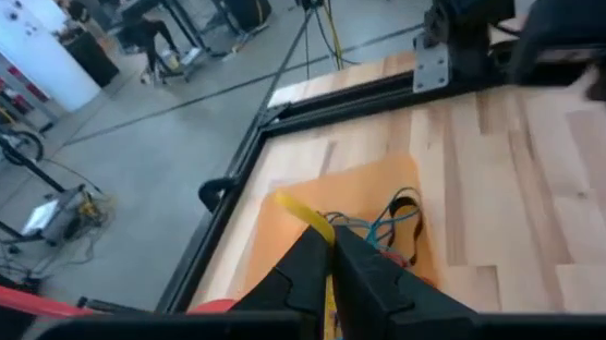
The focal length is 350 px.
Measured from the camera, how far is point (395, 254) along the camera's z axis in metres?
0.36

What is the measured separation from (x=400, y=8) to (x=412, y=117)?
9.511 ft

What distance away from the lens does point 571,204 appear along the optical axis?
0.33m

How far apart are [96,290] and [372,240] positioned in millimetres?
2312

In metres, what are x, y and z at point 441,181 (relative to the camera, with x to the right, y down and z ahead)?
(0.164, 0.014, 0.419)

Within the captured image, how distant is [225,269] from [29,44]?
5339 millimetres

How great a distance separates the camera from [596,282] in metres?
0.28

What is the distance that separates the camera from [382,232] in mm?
395

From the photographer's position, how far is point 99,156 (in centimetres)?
378.0

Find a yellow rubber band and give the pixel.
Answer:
[310,221]

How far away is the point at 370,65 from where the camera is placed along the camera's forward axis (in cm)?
69.0

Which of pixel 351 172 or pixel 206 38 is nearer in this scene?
pixel 351 172

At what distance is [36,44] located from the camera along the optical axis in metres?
4.36

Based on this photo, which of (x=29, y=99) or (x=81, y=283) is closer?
(x=81, y=283)

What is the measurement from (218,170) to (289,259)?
251.0 cm

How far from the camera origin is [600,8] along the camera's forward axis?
0.17 m

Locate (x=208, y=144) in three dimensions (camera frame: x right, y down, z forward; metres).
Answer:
(-0.773, -0.209, 2.880)

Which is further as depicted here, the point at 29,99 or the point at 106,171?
the point at 29,99
